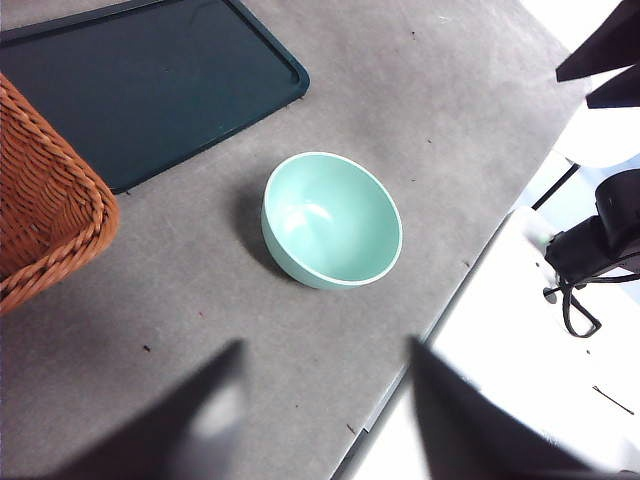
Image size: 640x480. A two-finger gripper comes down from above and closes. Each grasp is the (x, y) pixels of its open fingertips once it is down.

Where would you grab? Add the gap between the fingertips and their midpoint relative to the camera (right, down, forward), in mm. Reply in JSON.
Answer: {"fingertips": [[263, 293], [299, 248]], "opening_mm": 52, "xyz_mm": [-36, 23, 355]}

